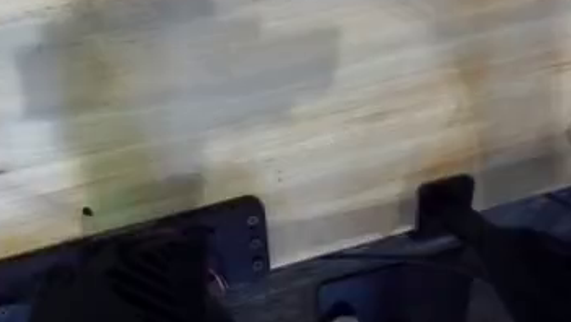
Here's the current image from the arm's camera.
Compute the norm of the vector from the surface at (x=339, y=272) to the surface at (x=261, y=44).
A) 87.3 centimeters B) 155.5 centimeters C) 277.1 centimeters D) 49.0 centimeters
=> A
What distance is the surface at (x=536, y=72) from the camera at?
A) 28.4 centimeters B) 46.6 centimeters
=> B
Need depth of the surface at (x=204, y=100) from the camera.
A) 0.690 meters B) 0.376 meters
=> B
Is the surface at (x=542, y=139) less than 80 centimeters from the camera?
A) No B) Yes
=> B
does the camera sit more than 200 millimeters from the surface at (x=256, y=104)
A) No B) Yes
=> B
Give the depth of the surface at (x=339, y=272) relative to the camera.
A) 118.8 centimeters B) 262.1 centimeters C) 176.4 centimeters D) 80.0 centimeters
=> A
